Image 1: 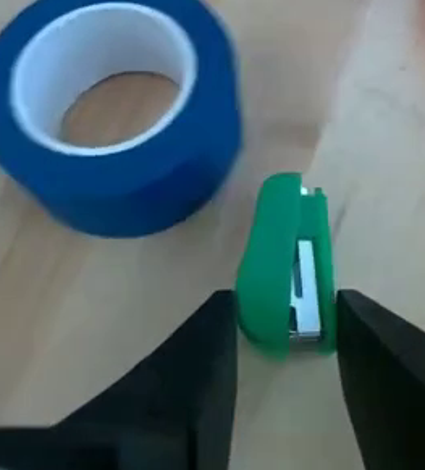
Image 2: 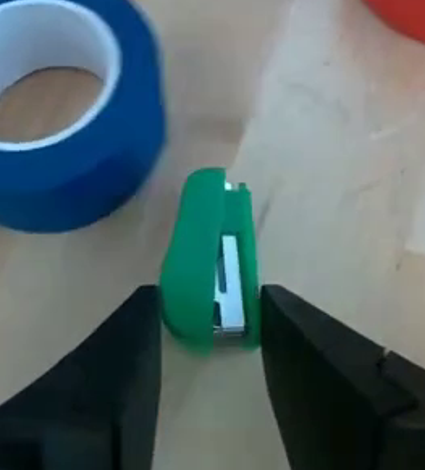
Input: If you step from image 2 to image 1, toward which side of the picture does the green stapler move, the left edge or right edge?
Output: right edge
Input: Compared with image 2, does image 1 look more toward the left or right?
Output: left
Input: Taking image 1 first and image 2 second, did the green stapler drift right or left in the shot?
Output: left
